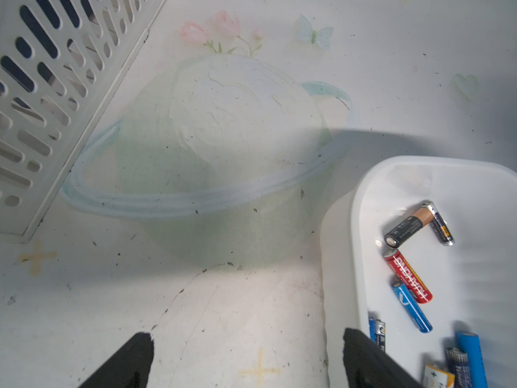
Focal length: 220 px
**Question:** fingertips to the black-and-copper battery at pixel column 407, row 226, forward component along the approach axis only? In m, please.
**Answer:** approximately 0.107 meters

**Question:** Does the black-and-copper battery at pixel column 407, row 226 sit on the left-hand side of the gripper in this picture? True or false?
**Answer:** false

